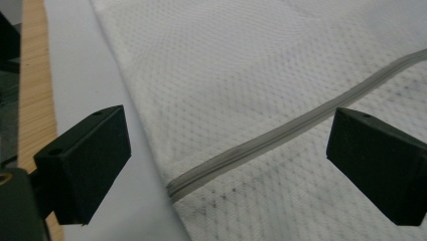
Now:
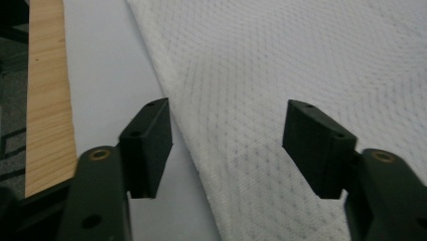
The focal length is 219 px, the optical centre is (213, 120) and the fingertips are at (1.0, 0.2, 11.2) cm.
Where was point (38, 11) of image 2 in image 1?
[29, 30]
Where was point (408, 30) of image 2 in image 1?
[306, 13]
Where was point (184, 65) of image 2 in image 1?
[138, 53]
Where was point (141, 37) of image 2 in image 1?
[106, 38]
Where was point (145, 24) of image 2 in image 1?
[108, 27]
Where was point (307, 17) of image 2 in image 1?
[234, 12]
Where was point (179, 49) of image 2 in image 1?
[134, 43]
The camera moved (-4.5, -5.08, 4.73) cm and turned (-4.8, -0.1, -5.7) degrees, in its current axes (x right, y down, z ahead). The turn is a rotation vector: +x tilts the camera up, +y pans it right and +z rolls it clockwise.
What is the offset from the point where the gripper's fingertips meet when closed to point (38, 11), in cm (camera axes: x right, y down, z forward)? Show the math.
Match in image 1: (29, 30)
Lens distortion: small
With the camera's turn undone = (29, 30) rotated by (4.8, 0.1, 5.7) degrees = (33, -11)
Shift in y = -11 - 11 = -22 px
Pixels from centre = -11 - 120 = -131 px
Depth = (focal length * move down - pixels from centre * move ahead) / shift = (219 * (-5.08) - (-131) * 4.73) / (-22) = (-1112.52 - (-619.63)) / (-22) = -492.89 / (-22) = 22.4 cm
Right of the camera ≈ -18.1 cm
Down from the camera ≈ -11.4 cm
Offset = (right, down, depth) - fingertips = (-18.1, -11.4, 22.4) - (1.0, 0.2, 11.2) = (-19.1, -11.6, 11.2) cm
Would the fingertips close on that exact spot? no
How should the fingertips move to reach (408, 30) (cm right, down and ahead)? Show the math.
Match in image 1: (306, 13)
Lens distortion: small
With the camera's turn undone = (306, 13) rotated by (4.8, 0.1, 5.7) degrees = (322, 0)
Shift in x = 322 - 408 = -86 px
Pixels from centre = 322 - 213 = 109 px
Depth = (focal length * move right - pixels from centre * move ahead) / shift = (219 * (-4.5) - 109 * 4.73) / (-86) = (-985.5 - 515.57) / (-86) = -1501.07 / (-86) = 17.5 cm
Right of the camera = (x - centre x) * depth / focal length = (408 - 213) * 17.5 / 219 = 15.6 cm
Down from the camera = (y - centre y) * depth / focal length = (30 - 120) * 17.5 / 219 = -7.2 cm
Offset = (right, down, depth) - fingertips = (15.6, -7.2, 17.5) - (1.0, 0.2, 11.2) = (14.6, -7.4, 6.3) cm
Would the fingertips close on that exact spot? no
